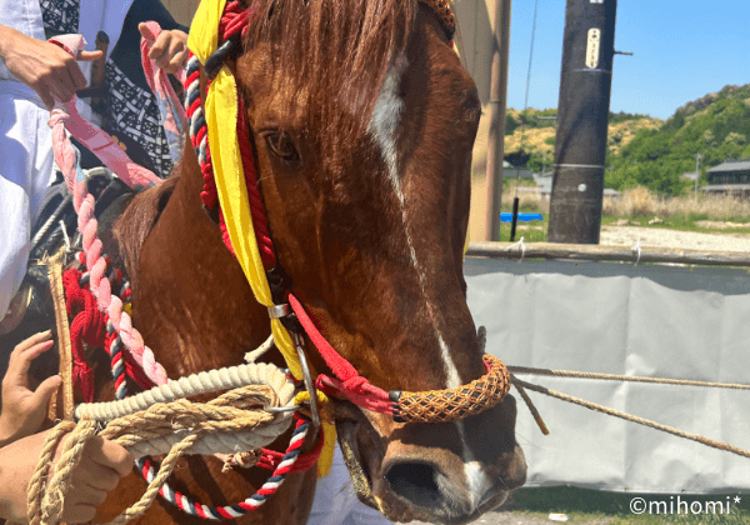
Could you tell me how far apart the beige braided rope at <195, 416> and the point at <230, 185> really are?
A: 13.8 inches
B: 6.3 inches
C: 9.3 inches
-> C
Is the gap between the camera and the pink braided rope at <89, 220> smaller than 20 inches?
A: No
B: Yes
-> A
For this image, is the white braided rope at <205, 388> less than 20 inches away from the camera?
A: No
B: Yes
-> A
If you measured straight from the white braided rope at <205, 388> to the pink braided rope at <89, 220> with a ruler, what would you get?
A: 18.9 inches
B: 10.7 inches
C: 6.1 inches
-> B
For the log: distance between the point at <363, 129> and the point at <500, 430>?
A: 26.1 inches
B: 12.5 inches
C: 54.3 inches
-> B
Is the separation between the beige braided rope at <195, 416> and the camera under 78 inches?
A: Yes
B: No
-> A
